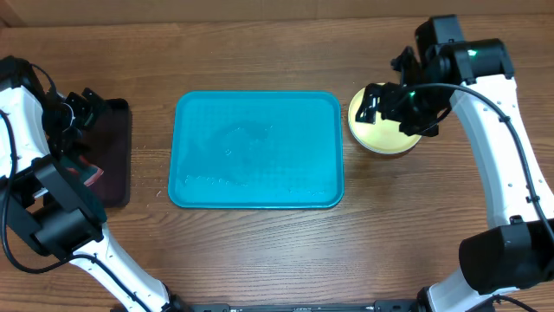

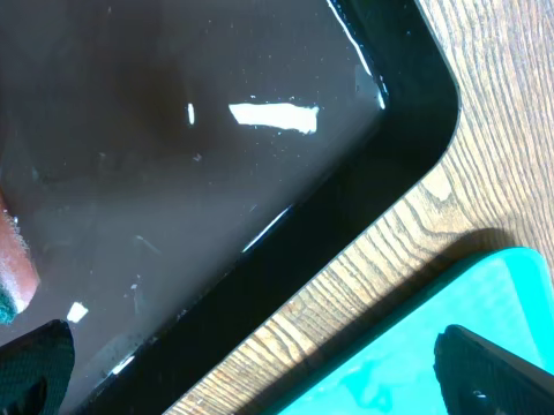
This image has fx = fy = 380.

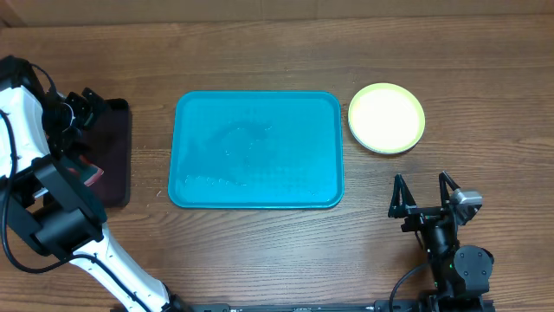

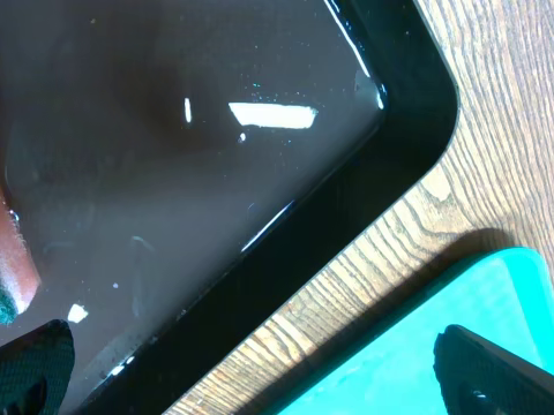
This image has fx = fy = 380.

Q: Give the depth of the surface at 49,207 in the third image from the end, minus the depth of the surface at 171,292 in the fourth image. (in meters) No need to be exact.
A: -0.04 m
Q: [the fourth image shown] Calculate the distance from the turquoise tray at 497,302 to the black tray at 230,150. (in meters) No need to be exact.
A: 0.24 m
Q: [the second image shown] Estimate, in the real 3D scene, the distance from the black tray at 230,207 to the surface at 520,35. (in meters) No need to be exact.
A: 0.17 m
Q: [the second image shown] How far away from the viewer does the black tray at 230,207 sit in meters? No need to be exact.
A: 0.17 m
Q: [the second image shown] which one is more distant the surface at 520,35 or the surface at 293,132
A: the surface at 520,35
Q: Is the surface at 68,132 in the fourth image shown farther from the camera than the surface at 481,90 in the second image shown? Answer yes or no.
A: no
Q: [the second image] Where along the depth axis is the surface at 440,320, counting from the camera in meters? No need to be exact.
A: 0.27 m
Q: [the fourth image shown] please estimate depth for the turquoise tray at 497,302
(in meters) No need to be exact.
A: 0.29 m
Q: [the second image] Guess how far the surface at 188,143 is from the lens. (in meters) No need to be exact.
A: 0.15 m
